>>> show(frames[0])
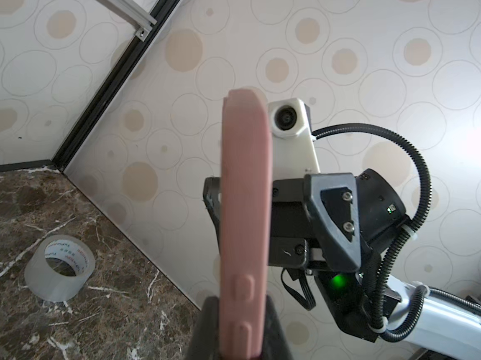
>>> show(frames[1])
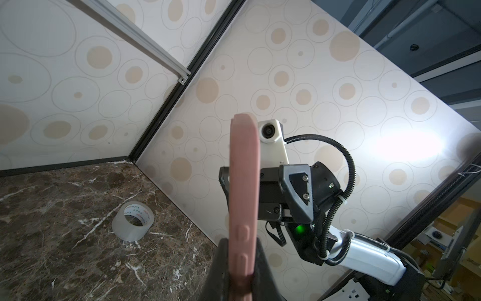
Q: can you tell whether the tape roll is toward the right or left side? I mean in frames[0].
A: left
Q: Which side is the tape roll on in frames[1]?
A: left
